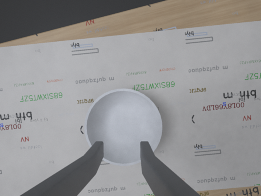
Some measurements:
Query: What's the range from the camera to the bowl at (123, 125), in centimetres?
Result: 23.3 cm
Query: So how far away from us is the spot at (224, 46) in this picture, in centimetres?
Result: 23.1 cm
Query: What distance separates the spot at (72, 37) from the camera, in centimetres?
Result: 23.2 cm
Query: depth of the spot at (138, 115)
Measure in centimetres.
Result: 23.2 cm
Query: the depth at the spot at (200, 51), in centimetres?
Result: 23.1 cm
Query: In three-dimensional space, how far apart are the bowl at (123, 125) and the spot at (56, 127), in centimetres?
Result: 9.9 cm
